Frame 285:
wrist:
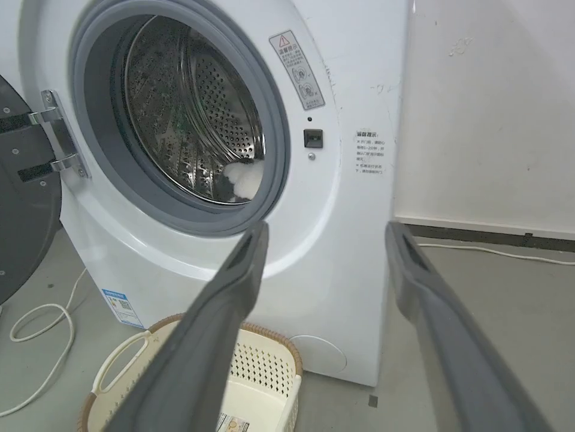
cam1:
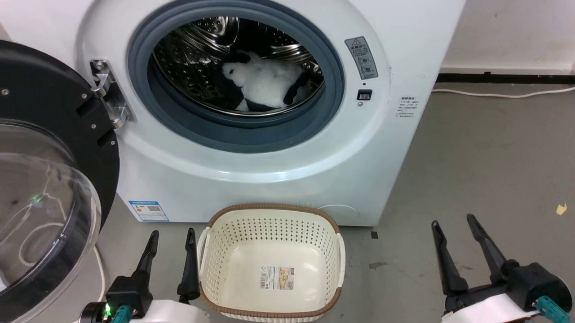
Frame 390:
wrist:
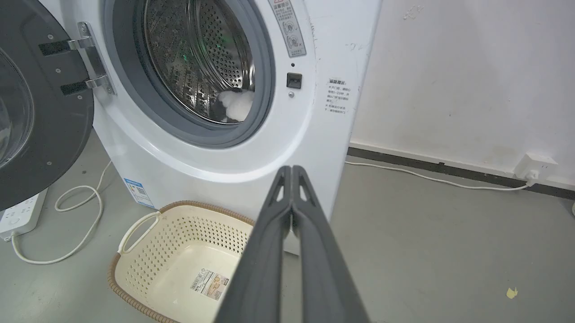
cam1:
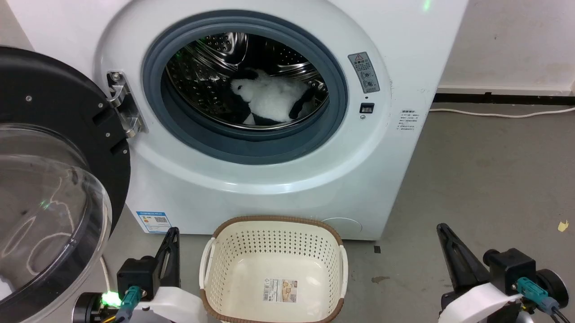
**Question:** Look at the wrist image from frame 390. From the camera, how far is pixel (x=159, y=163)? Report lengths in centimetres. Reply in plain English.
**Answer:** Depth: 52.7 centimetres.

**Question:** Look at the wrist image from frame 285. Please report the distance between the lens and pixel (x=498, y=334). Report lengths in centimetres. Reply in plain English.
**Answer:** About 58.3 centimetres.

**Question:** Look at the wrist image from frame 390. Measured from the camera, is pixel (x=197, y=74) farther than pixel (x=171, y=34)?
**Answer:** yes

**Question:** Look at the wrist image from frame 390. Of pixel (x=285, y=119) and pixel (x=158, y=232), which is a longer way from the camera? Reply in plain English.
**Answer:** Pixel (x=158, y=232) is the farther one.

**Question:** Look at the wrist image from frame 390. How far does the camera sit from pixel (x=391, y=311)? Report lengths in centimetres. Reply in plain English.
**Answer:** Approximately 50.1 centimetres.

